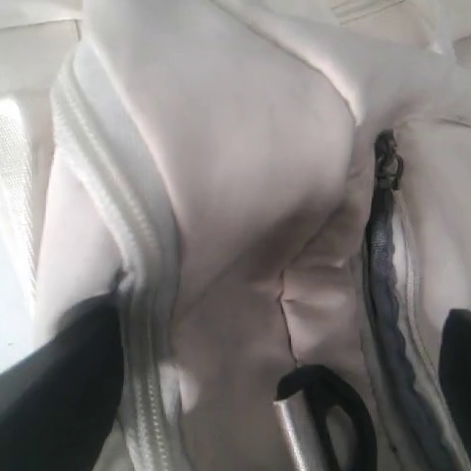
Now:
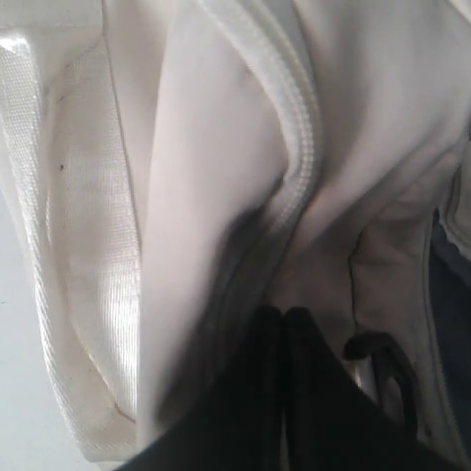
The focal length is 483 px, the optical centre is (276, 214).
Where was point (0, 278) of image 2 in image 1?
[6, 318]
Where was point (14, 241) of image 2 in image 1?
[18, 282]
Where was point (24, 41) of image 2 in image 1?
[14, 105]
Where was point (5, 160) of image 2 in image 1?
[4, 211]
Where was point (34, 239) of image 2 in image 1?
[32, 281]
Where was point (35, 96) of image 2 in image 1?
[27, 153]
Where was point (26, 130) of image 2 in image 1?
[20, 183]
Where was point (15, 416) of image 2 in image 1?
hidden
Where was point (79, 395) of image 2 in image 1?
hidden
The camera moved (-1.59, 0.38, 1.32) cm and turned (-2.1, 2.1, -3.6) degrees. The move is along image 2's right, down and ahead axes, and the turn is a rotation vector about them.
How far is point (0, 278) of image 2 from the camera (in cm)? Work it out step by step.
Same point in image 1: (6, 318)
Lens distortion: small
Without the rotation = (6, 318) rotated by (2.1, -2.1, 3.6) degrees = (-21, 284)
Shift in x = -21 - 0 = -21 px
Pixels from centre = -21 - 276 = -297 px
Depth = (focal length * move right - pixels from centre * move ahead) / shift = (483 * (-1.59) - (-297) * 1.32) / (-21) = (-767.97 - (-392.04)) / (-21) = -375.93 / (-21) = 17.9 cm
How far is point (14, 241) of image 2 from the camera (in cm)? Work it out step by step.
Same point in image 1: (18, 282)
Lens distortion: small
Without the rotation = (18, 282) rotated by (2.1, -2.1, 3.6) degrees = (-7, 248)
Shift in x = -7 - 14 = -21 px
Pixels from centre = -7 - 276 = -283 px
Depth = (focal length * move right - pixels from centre * move ahead) / shift = (483 * (-1.59) - (-283) * 1.32) / (-21) = (-767.97 - (-373.56)) / (-21) = -394.41 / (-21) = 18.8 cm
